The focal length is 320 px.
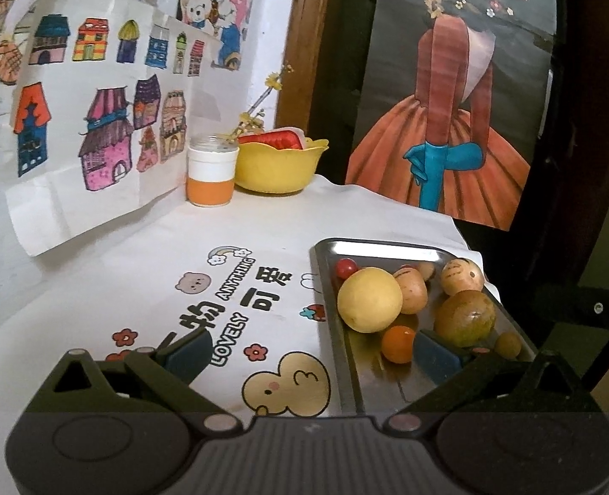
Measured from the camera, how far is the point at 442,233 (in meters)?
0.541

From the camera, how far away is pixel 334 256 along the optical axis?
0.396 metres

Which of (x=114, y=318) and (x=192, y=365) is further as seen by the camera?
(x=114, y=318)

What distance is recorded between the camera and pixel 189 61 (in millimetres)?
393

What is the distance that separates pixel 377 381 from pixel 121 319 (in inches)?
8.56

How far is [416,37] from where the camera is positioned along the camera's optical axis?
715 mm

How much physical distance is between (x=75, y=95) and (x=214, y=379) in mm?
286

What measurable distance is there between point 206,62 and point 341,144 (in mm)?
526

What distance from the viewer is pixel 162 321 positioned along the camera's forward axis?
0.243 metres

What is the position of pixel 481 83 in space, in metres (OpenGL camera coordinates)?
(0.520, 0.493, -0.737)

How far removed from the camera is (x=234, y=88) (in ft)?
1.883

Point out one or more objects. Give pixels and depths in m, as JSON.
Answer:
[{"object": "white printed tablecloth", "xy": [148, 282], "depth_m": 0.288}]

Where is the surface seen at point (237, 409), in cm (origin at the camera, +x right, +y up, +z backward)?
(-4.4, -10.5, -18.2)

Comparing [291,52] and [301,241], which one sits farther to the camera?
[291,52]

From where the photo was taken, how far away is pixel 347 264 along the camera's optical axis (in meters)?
0.343

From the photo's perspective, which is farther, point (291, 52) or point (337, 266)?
point (291, 52)

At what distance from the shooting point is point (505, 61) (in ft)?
2.256

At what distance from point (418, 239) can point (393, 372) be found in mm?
310
